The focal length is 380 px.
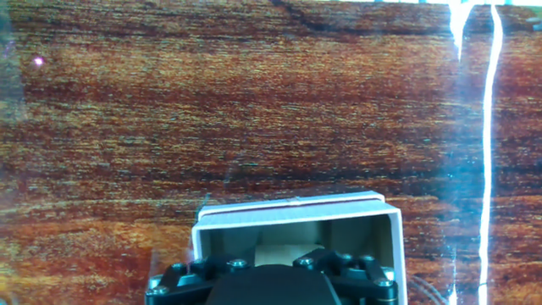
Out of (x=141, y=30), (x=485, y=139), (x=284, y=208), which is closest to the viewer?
(x=284, y=208)

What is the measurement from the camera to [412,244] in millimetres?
354

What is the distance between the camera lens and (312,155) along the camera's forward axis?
0.344 meters

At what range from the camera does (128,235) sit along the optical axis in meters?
0.338

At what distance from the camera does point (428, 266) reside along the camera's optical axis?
0.356m

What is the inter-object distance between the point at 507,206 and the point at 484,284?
7.6 cm

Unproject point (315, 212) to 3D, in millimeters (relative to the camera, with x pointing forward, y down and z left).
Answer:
(288, 41, -31)

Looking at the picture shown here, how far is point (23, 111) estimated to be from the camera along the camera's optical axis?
1.073 feet

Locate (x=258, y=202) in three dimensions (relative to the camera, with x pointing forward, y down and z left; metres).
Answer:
(0.340, 0.039, 0.014)

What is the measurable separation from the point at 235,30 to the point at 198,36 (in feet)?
0.106

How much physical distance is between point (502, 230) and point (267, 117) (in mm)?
244

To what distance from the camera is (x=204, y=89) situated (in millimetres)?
336

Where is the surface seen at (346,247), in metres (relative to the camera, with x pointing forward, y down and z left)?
(0.335, 0.079, -0.063)

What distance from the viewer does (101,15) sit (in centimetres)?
32.7

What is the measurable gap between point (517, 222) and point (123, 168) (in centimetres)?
36.5

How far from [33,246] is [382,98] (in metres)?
0.334

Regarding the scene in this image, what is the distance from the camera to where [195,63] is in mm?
334

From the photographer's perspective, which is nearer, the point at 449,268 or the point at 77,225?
the point at 77,225

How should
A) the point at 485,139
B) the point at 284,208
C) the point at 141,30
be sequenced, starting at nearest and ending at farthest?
the point at 284,208
the point at 141,30
the point at 485,139

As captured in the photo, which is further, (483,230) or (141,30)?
(483,230)

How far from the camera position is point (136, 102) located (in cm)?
33.3

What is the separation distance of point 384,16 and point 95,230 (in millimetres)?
317

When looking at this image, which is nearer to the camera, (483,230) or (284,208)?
(284,208)
